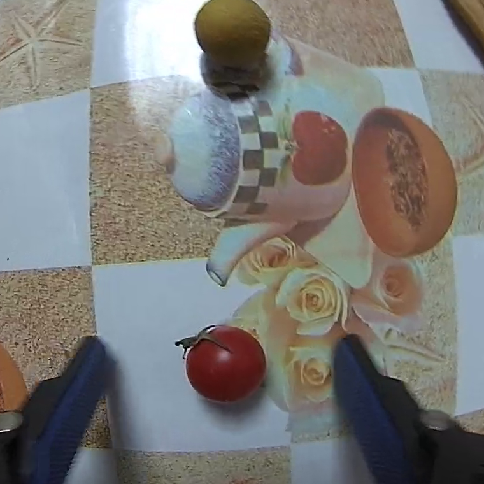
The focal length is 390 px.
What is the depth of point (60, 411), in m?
0.08
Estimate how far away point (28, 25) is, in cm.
14.0
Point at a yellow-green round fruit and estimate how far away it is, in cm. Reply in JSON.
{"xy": [234, 27], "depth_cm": 11.1}
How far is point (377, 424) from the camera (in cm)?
8.0
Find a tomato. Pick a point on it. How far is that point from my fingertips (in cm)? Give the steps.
Where the fingertips would meet: at (222, 350), depth ≈ 12.9 cm
Tomato: at (227, 366), depth ≈ 10.5 cm
Forward = object depth - fingertip depth = 10.5 - 12.9 = -2.4 cm
Right of the fingertips ≈ 0.1 cm
Down from the fingertips ≈ -0.2 cm
Straight-line distance = √(forward² + right² + down²) = √((-2.4)² + 0.1² + (-0.2)²) = 2.4 cm
